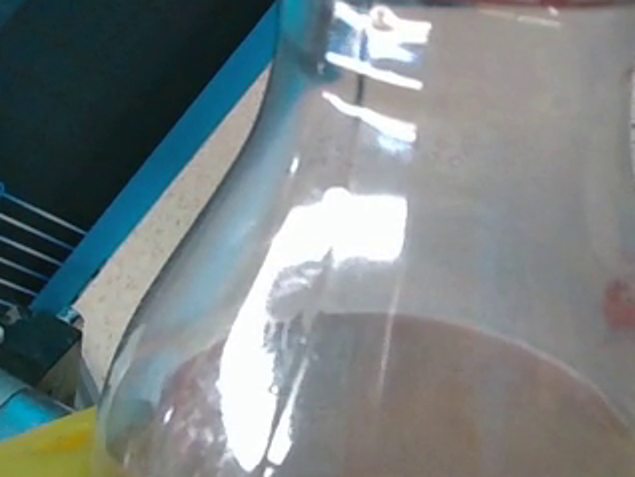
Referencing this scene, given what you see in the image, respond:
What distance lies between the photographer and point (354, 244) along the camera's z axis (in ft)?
0.215

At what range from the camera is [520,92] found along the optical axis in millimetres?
59

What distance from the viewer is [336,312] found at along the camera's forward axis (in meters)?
0.066

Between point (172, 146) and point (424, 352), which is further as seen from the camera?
point (172, 146)

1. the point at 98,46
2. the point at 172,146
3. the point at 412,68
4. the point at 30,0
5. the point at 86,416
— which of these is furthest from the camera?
the point at 172,146

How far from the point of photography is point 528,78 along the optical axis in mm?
59

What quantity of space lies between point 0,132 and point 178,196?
153 millimetres

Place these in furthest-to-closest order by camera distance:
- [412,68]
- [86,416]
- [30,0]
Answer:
[30,0]
[86,416]
[412,68]

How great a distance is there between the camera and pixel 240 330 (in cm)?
6.9

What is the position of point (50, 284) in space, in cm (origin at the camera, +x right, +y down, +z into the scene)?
(-24.3, 4.0, 75.7)

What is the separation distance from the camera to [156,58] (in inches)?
27.51

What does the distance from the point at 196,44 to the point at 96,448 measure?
66.7 cm

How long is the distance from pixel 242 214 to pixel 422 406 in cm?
2.3

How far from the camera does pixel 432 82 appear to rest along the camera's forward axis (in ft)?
0.195

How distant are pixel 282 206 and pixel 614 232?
0.094ft

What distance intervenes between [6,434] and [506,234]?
0.086 metres

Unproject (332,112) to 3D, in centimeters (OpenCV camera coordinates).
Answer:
(0.1, -1.0, 6.4)

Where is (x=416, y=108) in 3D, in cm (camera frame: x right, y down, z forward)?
(0.8, -1.0, 6.1)

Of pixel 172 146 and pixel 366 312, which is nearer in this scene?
pixel 366 312

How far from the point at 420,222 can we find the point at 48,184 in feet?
2.281

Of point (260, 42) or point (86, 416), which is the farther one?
point (260, 42)

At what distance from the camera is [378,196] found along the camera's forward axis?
0.211 feet

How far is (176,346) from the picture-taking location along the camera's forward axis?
72mm
